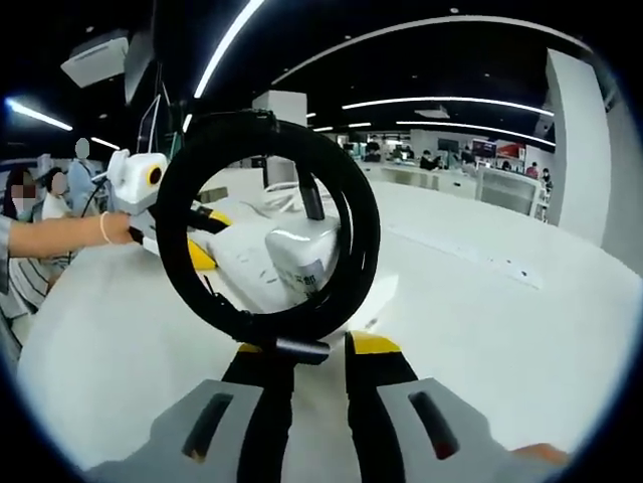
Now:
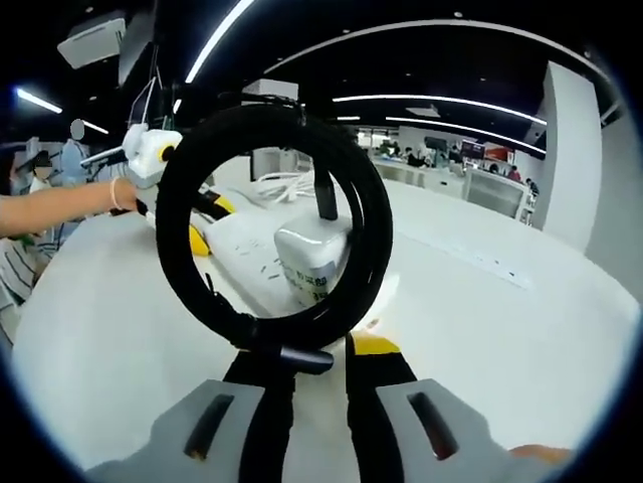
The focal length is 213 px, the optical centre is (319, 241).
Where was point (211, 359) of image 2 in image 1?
[201, 358]
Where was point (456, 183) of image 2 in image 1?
[470, 183]
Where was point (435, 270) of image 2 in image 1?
[438, 272]
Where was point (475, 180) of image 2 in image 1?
[488, 179]
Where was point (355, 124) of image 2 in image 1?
[366, 130]
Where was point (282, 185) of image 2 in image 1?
[288, 195]
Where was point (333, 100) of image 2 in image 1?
[342, 107]
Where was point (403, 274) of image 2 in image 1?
[403, 274]
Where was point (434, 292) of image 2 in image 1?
[435, 295]
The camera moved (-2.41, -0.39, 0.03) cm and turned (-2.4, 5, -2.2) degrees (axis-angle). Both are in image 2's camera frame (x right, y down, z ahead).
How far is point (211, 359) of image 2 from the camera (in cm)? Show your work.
Match in image 1: (201, 358)
Lens distortion: too large to triangulate
Depth ≈ 11.1 cm
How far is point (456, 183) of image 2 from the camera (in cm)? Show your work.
Match in image 1: (470, 183)
Lens distortion: too large to triangulate
Depth ≈ 173.3 cm
